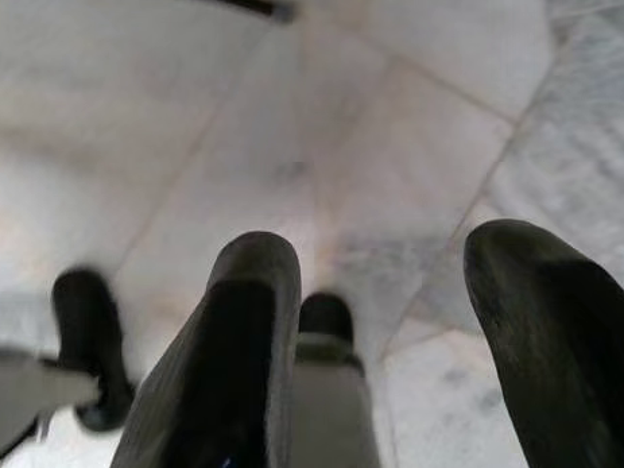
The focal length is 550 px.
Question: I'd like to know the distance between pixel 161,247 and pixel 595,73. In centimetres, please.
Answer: 54.9 cm.

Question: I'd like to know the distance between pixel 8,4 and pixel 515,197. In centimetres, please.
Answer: 64.4 cm.

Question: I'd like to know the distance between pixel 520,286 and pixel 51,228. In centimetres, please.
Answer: 66.8 cm.

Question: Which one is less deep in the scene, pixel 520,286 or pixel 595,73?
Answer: Pixel 520,286.

